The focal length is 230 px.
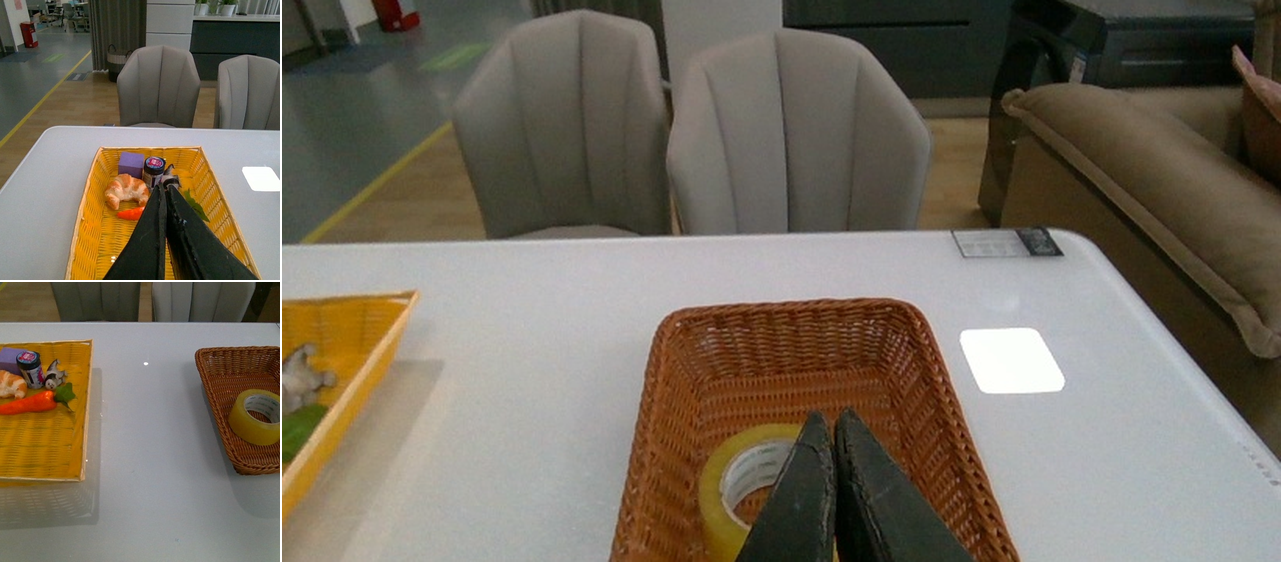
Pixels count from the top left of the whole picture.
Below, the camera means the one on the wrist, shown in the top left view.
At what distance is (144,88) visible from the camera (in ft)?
3.89

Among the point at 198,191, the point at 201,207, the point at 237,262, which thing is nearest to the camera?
the point at 237,262

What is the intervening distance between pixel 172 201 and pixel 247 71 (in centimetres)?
112.7

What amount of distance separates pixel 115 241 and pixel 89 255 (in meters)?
0.06

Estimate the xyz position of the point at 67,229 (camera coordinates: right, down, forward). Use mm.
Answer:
(-147, 183, 473)

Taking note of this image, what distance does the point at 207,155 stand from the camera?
2.278 feet

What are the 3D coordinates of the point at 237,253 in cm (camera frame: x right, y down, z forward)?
(15.8, 18.5, 37.3)

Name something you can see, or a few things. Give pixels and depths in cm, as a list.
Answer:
- yellow woven tray (96,229): 43.6 cm

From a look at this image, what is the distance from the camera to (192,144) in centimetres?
75.1

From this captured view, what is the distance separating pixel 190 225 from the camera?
72 mm

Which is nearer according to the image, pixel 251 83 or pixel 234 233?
pixel 234 233

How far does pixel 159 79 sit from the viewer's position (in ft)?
3.81

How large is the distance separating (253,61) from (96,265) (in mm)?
1054

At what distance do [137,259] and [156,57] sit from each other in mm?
1149

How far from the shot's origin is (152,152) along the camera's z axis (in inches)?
23.84

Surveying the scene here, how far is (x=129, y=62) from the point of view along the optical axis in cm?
111.0

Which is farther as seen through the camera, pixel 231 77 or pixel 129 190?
pixel 231 77

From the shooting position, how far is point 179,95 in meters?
1.15
